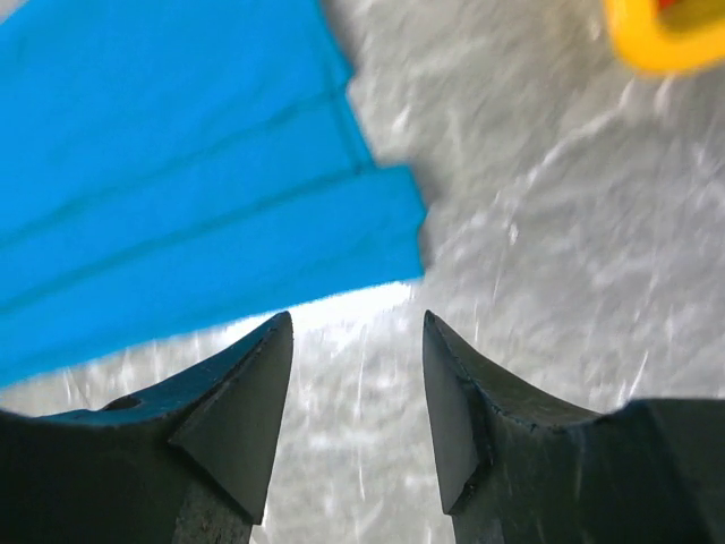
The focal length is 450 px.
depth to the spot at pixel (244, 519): 0.095 metres
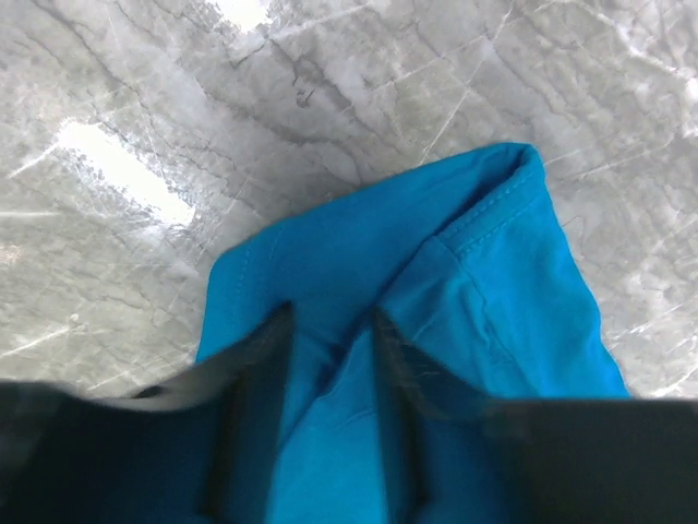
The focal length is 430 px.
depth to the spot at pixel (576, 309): 0.167 metres
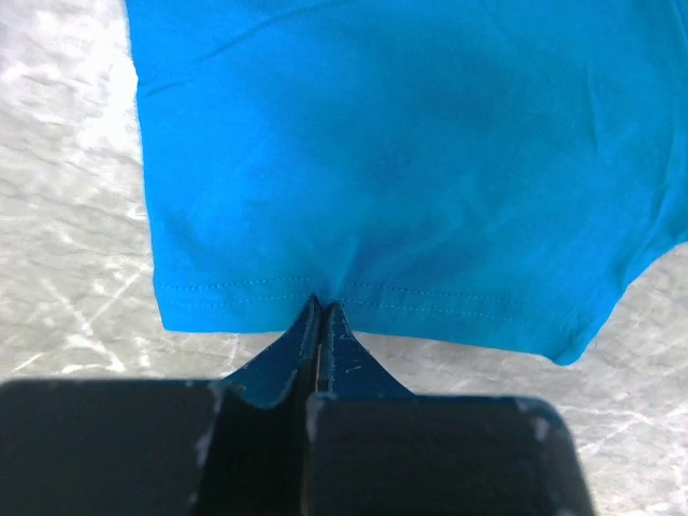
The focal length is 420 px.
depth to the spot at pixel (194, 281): 0.145 metres
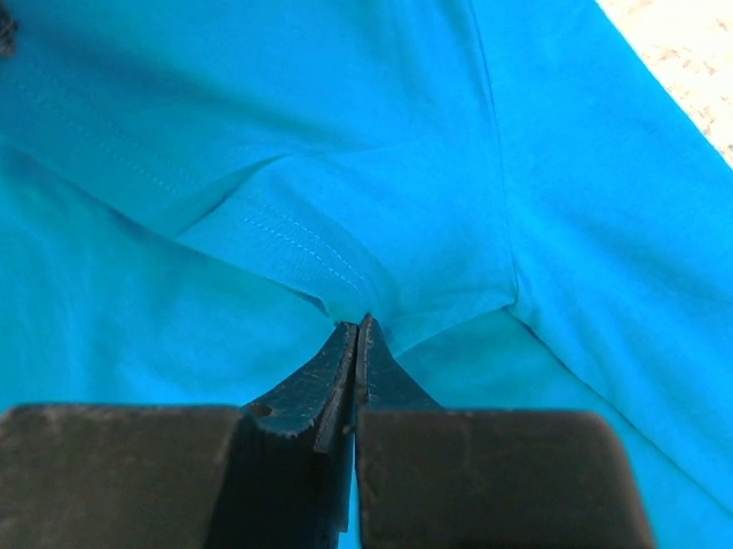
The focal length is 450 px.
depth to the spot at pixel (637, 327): 0.170 metres
